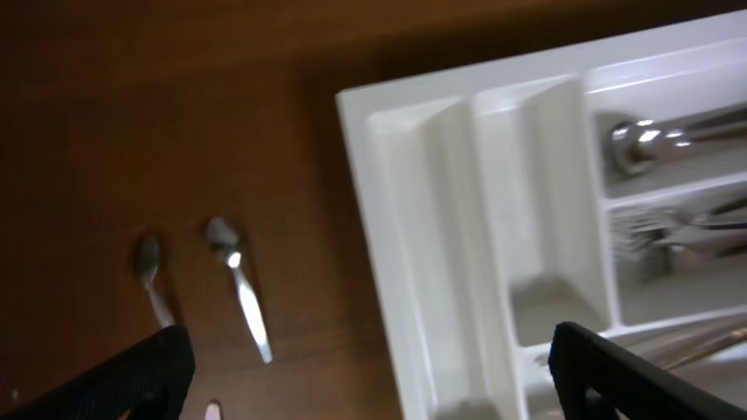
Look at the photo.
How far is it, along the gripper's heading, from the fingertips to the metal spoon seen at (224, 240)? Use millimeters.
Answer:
213 mm.
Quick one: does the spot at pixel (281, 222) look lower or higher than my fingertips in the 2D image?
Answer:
Higher.
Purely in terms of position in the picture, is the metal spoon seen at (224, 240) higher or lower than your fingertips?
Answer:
Higher.
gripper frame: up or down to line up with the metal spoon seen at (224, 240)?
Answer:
Down.
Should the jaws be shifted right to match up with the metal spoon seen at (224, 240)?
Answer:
No.
